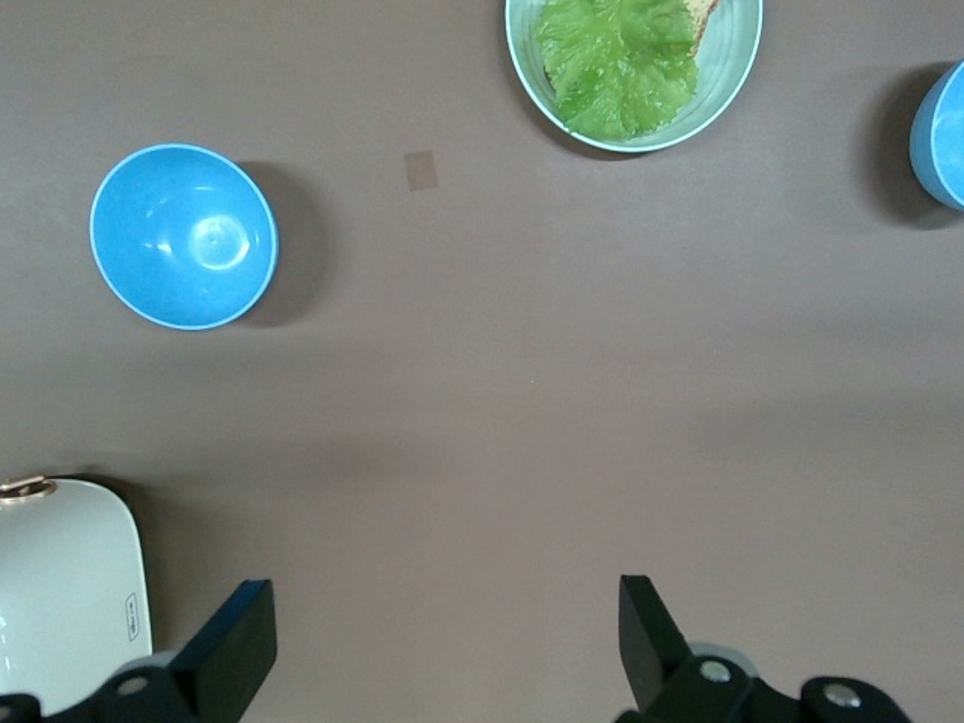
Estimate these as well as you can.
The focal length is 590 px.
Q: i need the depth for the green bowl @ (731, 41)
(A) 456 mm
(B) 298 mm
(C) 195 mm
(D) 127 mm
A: A
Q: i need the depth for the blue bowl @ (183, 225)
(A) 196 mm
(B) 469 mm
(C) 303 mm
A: B
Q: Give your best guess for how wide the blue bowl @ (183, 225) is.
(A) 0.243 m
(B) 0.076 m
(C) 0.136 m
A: C
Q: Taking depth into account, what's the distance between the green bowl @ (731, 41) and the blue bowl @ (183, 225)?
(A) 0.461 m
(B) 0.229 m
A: A
